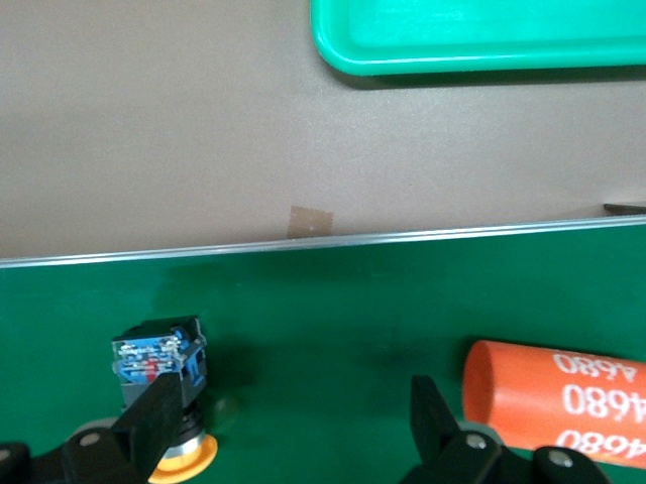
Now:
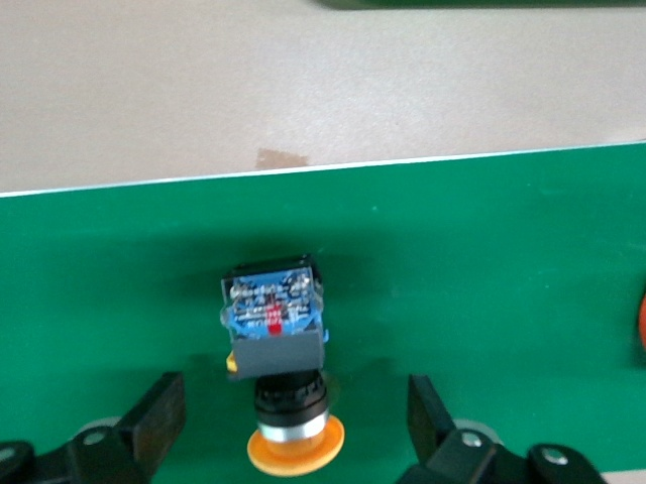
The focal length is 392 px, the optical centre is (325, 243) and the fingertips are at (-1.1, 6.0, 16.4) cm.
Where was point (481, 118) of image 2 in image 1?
[488, 180]
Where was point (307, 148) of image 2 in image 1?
[333, 206]
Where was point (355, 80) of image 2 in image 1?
[376, 148]
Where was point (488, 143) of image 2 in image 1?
[491, 201]
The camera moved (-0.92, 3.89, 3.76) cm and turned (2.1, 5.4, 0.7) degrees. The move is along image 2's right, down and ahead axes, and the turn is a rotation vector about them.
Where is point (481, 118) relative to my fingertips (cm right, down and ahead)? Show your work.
Same point in image 1: (488, 180)
Lens distortion: small
With the camera's turn undone = (488, 180) rotated by (-2.1, -5.4, -0.7) degrees = (445, 195)
Shift in y = 195 - 118 = 77 px
Pixels from centre = 195 - 243 = -48 px
Depth = (focal length * move down - pixels from centre * move ahead) / shift = (392 * 3.89 - (-48) * 3.76) / 77 = (1524.88 - (-180.48)) / 77 = 1705.36 / 77 = 22.1 cm
Right of the camera = (x - centre x) * depth / focal length = (481 - 325) * 22.1 / 392 = 8.8 cm
Down from the camera = (y - centre y) * depth / focal length = (118 - 243) * 22.1 / 392 = -7.0 cm
Offset = (right, down, depth) - fingertips = (8.8, -7.0, 22.1) - (-1.1, 6.0, 16.4) = (9.9, -13.0, 5.7) cm
Would closing now pinch that exact spot? no
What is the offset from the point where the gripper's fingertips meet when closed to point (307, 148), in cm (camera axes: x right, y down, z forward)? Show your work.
Same point in image 1: (333, 206)
Lens distortion: small
With the camera's turn undone = (333, 206) rotated by (-2.1, -5.4, -0.7) degrees = (296, 221)
Shift in y = 221 - 148 = 73 px
Pixels from centre = 221 - 243 = -22 px
Depth = (focal length * move down - pixels from centre * move ahead) / shift = (392 * 3.89 - (-22) * 3.76) / 73 = (1524.88 - (-82.72)) / 73 = 1607.6 / 73 = 22.0 cm
Right of the camera = (x - centre x) * depth / focal length = (307 - 325) * 22.0 / 392 = -1.0 cm
Down from the camera = (y - centre y) * depth / focal length = (148 - 243) * 22.0 / 392 = -5.3 cm
Offset = (right, down, depth) - fingertips = (-1.0, -5.3, 22.0) - (-1.1, 6.0, 16.4) = (0.1, -11.3, 5.6) cm
Would closing now pinch that exact spot? no
